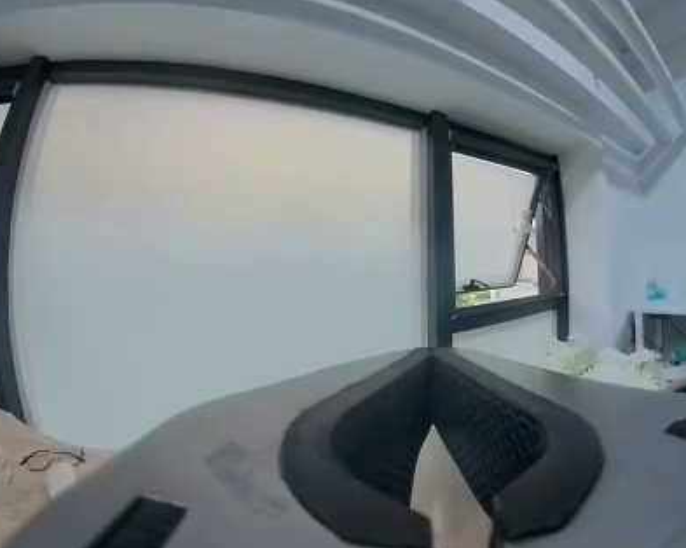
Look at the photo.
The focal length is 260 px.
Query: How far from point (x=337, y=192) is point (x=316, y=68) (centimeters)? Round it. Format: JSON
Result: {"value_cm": 44}
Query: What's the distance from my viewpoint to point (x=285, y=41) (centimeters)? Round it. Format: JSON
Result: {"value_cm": 61}
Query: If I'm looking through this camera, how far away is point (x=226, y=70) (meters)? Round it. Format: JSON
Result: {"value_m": 0.75}
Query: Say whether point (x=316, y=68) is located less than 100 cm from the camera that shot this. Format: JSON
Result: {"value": true}
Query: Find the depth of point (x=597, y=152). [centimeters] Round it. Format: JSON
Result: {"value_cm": 87}
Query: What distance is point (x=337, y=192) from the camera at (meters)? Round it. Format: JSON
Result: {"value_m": 0.94}
